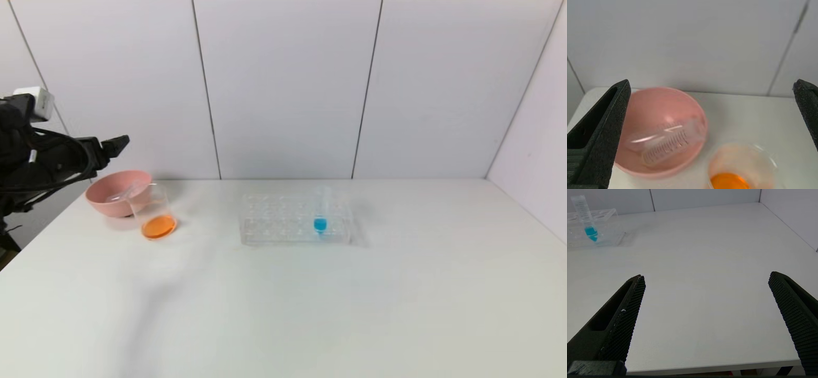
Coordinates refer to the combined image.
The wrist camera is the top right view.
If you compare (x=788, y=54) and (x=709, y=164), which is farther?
(x=788, y=54)

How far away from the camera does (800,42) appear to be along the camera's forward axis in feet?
1.141

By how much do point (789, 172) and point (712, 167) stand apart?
0.127 metres

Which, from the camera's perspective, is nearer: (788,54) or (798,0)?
(798,0)

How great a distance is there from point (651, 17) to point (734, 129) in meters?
0.242

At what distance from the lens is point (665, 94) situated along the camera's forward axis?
1.164 ft

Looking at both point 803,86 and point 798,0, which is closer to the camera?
point 803,86

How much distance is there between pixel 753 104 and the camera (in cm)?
42.6

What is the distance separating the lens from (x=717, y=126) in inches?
15.31

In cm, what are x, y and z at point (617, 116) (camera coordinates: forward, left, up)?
(10.1, 3.7, -1.1)

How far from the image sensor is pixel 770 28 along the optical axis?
33.0cm

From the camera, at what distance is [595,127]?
0.088 metres

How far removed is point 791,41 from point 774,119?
0.494 ft

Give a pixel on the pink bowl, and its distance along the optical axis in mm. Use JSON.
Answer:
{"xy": [659, 113], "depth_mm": 369}

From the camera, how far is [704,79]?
42.0 cm

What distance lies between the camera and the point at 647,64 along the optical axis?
1.291 feet

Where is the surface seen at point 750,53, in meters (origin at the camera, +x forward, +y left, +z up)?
(0.368, -0.104, 0.074)

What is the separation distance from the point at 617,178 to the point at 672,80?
0.205m
